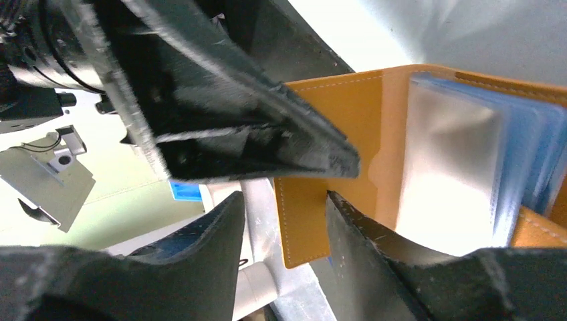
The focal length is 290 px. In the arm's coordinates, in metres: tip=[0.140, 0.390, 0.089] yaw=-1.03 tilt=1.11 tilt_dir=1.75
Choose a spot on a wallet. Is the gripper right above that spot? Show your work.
Wallet: at (361, 99)
Where the gripper would land: (390, 159)
Offset right in the image: about 0.012 m (as if seen from straight overhead; perspective puts the point's pixel left of the landing spot)
Offset up in the image: about 0.050 m
Image right, in the arm's axes = (cos(yaw), sin(yaw)) = (cos(-1.03), sin(-1.03)) = (0.515, -0.857)
Image up, in the arm's axes = (-sin(yaw), cos(yaw)) = (0.857, 0.515)
Move = offset right * image right + offset up * image up = 0.012 * (0.515, -0.857) + 0.050 * (0.857, 0.515) = (0.049, 0.015) m
New position = tip + move = (0.140, 0.390) + (0.049, 0.015) = (0.189, 0.405) m
Length of the move = sqrt(0.049^2 + 0.015^2) = 0.051 m
Lined up (within 0.02 m)? 0.051 >= 0.02, so no
